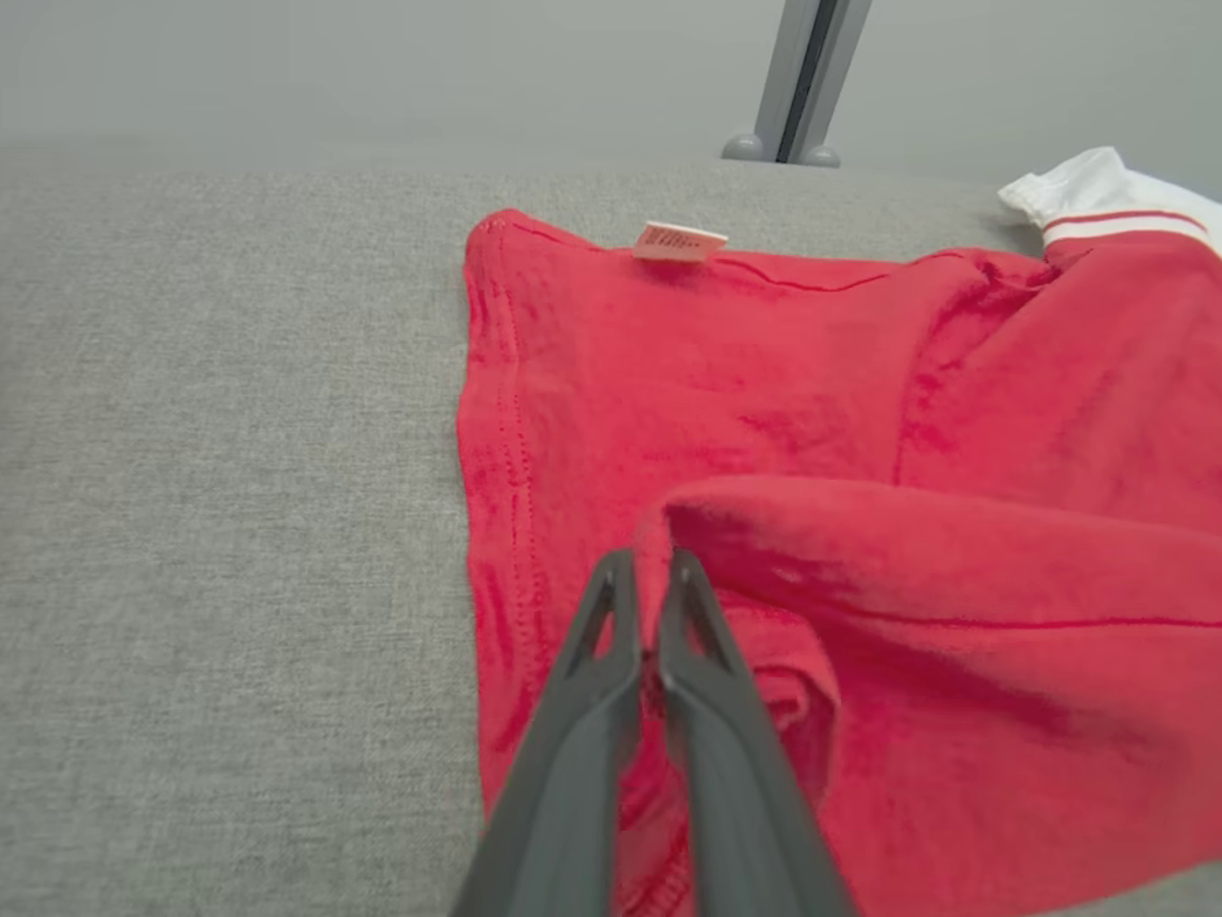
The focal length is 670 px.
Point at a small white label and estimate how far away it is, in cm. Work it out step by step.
Location: (669, 241)
Edge pixels: (638, 238), (712, 250)
Size in pixels = sqrt((712 - 638)^2 + (250 - 238)^2) = 75 px
Real size ≈ 2.5 cm
Distance = focal length * real size / size in pixels = 670 * 2.5 / 75 = 22.3 cm
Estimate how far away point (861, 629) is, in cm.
13.6
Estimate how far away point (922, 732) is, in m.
0.148
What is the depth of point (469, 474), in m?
0.176
